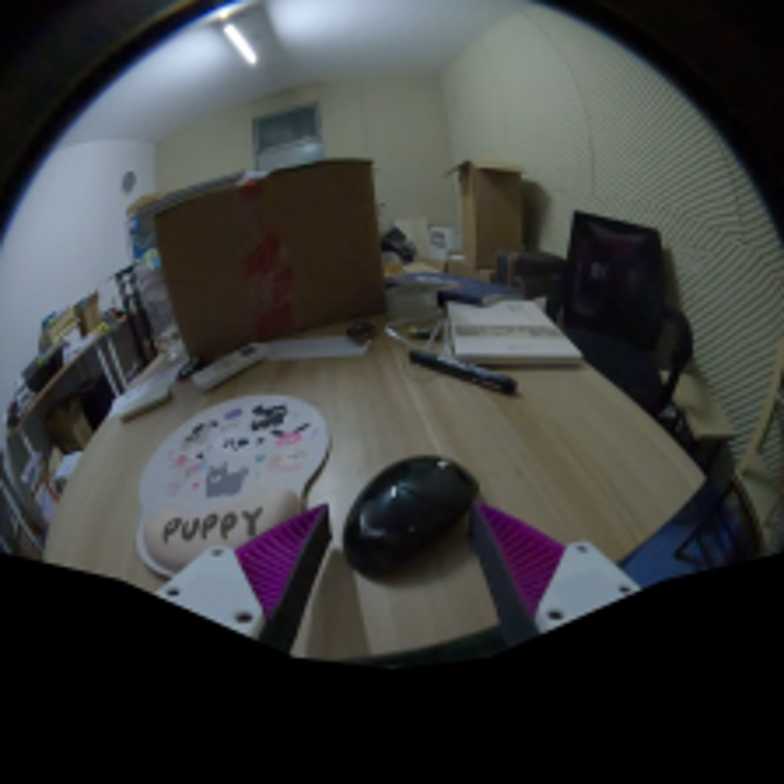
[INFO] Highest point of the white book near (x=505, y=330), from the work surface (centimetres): 1.9
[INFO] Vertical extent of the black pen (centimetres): 1.7
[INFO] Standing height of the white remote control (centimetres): 1.8
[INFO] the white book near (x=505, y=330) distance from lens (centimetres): 42.7
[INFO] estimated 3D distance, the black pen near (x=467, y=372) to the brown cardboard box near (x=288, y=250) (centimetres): 37.7
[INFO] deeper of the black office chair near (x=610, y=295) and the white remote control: black office chair
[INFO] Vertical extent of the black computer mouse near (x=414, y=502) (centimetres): 3.4
